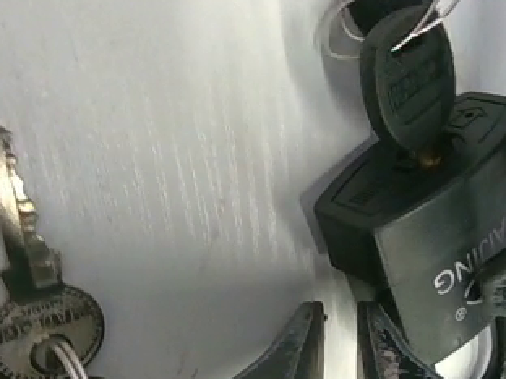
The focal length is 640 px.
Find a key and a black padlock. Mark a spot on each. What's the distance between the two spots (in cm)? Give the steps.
Key: pixel (407, 81), depth ≈ 13.0 cm
Black padlock: pixel (411, 230), depth ≈ 13.1 cm
Offset across the image ≈ 3.1 cm
Depth offset = 13.1 − 13.0 = 0.1 cm
Total distance = √(offset across the image² + depth offset²) = √(3.1² + 0.1²) = 3.1 cm
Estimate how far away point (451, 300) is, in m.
0.144
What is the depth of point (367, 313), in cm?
13.2
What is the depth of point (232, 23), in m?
0.123
